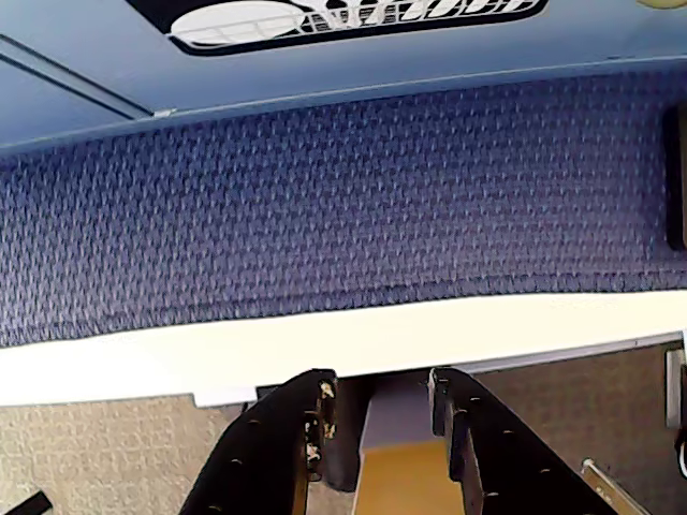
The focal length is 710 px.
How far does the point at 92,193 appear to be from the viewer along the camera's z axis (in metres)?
0.35

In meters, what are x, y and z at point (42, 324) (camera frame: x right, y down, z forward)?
(-0.171, 0.037, 0.358)

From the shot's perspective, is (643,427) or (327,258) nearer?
(327,258)

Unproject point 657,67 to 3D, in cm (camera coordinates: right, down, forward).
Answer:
(14.2, -9.2, 33.6)

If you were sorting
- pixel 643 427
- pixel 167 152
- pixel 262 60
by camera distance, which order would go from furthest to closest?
pixel 643 427 > pixel 167 152 > pixel 262 60

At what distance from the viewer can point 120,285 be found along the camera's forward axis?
0.35m

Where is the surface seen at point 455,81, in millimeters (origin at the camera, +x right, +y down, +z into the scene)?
(41, -82, 330)

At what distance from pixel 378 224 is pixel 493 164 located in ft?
0.21

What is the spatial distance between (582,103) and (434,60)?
0.282 ft

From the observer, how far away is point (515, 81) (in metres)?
0.34

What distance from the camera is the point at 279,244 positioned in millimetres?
347

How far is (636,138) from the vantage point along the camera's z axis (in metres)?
0.34

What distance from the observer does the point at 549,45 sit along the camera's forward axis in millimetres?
291

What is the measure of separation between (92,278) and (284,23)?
7.35 inches

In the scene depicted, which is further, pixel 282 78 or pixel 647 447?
pixel 647 447

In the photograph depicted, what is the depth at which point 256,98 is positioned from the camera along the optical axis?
1.067ft

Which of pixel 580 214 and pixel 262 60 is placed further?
pixel 580 214

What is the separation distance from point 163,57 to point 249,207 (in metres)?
0.11

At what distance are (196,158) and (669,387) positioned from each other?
0.88 metres

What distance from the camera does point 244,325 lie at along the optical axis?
36.5 centimetres

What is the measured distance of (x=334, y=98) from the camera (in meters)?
0.33

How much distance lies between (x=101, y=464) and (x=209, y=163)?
0.86 metres

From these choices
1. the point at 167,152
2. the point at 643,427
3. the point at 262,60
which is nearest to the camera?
the point at 262,60
